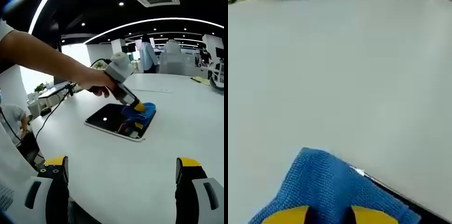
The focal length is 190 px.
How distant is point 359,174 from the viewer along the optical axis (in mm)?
133

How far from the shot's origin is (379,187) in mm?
142

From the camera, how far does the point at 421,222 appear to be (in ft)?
0.40

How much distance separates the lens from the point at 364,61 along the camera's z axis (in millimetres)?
263

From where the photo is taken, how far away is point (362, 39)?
1.019 ft

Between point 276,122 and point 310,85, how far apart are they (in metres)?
0.06

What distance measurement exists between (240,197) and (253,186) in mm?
15

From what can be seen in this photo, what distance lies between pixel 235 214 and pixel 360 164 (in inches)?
4.40

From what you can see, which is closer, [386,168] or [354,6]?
[386,168]

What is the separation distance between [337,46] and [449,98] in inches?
7.12

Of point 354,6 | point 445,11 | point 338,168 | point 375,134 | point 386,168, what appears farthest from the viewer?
point 445,11

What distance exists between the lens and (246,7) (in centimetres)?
43.5

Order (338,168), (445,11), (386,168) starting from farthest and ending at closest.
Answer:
(445,11) > (386,168) > (338,168)

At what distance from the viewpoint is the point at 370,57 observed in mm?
272

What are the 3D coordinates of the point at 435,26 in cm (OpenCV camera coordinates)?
(25.0, -22.3, 42.0)

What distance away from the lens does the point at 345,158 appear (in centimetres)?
16.1

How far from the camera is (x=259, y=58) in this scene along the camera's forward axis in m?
0.25

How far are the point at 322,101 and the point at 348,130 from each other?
0.147 feet

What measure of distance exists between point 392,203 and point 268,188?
0.10 meters

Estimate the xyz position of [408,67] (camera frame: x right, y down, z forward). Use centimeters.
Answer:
(10.2, -6.6, 26.6)

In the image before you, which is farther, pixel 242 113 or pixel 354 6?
pixel 354 6

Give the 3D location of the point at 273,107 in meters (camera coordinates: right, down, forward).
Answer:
(-0.069, -0.005, 0.193)

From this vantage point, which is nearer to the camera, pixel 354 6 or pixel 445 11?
pixel 354 6
